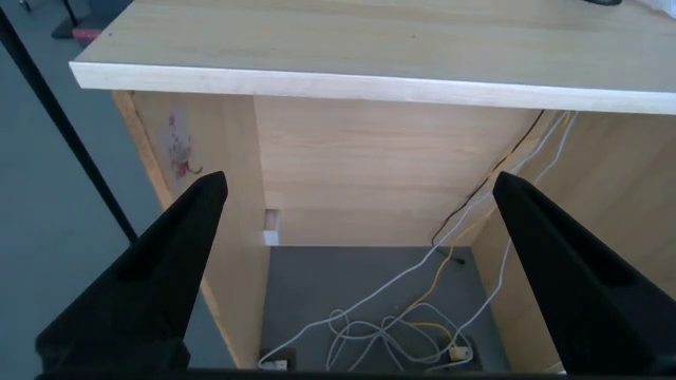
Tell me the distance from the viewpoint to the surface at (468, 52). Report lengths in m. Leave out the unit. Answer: 0.26
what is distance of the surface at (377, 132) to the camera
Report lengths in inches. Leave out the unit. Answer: 34
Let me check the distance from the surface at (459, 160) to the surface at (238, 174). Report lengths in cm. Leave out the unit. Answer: 60
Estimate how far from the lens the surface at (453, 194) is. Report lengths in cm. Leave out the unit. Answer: 105
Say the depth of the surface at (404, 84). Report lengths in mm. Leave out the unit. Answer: 242
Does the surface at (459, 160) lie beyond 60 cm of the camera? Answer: Yes
